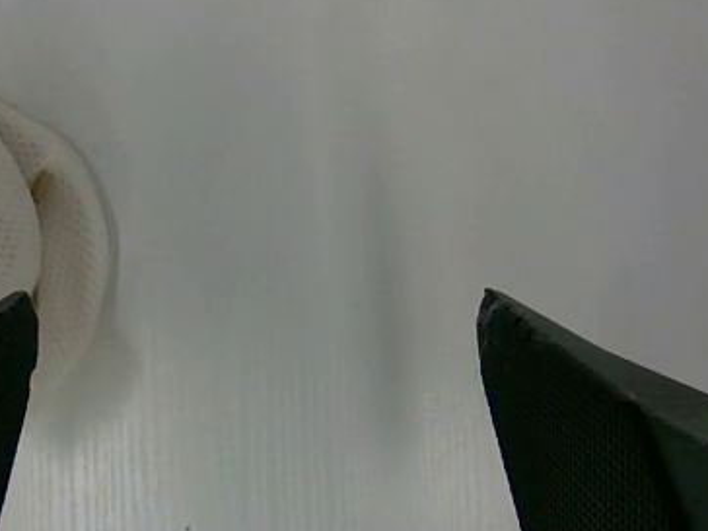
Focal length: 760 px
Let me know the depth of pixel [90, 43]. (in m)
0.359 m
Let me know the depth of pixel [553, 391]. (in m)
0.117 m
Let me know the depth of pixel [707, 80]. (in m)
0.357 m
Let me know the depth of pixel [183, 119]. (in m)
0.354 m
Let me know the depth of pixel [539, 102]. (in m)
0.355 m
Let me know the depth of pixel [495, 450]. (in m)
0.334 m
